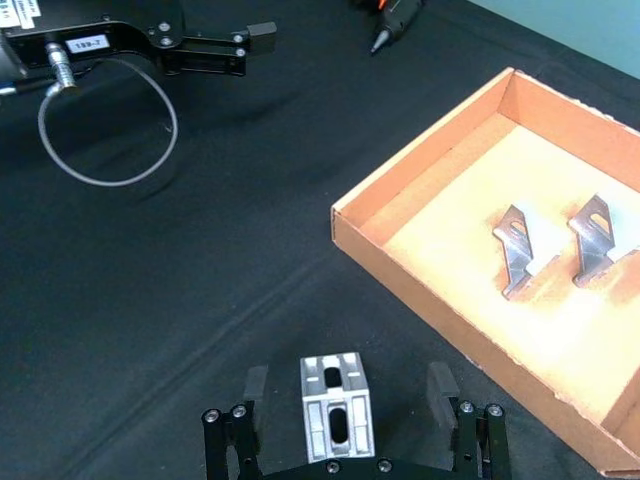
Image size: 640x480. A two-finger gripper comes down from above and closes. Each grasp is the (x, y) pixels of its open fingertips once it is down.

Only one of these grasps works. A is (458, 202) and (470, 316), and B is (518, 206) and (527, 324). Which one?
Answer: B

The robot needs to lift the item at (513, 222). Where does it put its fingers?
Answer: [[491, 255], [559, 261]]

